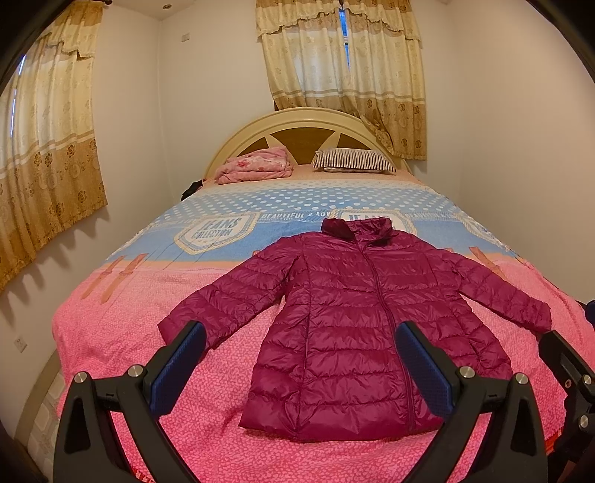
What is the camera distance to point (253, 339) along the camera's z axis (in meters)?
0.392

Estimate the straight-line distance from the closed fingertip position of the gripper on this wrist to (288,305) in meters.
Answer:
0.305

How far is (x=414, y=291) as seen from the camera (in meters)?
0.439

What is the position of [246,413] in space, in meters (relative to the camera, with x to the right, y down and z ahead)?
(-0.073, 0.214, 0.252)

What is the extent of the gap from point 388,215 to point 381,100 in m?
1.425

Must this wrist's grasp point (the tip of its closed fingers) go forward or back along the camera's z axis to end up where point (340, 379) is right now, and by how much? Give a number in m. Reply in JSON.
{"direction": "forward", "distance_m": 0.164}

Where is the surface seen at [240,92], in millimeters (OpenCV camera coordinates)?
(-547, -1499, 1655)

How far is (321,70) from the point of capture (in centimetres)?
149.0

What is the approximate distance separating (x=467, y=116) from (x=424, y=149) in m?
0.613

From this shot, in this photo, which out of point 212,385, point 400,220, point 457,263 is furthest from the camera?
point 400,220

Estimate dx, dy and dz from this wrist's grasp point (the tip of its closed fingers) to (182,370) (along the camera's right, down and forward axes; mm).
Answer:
(-49, 13, -52)

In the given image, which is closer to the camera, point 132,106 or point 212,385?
point 212,385

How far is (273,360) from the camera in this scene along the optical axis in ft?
1.066

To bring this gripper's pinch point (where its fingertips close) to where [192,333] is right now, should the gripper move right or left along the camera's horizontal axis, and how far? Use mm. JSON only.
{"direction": "left", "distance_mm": 49}

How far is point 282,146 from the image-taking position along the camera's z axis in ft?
6.034

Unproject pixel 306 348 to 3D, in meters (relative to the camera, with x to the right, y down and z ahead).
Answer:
(0.012, 0.149, 0.349)

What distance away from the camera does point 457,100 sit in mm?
1407

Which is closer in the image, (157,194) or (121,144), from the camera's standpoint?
(121,144)

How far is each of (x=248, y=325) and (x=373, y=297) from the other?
0.253 meters

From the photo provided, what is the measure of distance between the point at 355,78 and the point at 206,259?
1915 mm

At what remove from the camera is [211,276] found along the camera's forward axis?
0.563 metres

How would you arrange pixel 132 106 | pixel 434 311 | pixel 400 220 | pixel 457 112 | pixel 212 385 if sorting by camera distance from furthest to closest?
pixel 457 112 > pixel 132 106 > pixel 400 220 > pixel 434 311 > pixel 212 385

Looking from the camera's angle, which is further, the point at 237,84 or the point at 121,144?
the point at 237,84

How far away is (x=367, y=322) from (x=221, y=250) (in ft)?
1.616

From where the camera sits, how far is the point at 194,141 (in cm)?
189.8

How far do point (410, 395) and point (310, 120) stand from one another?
78.82 inches

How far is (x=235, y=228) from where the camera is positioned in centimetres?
81.8
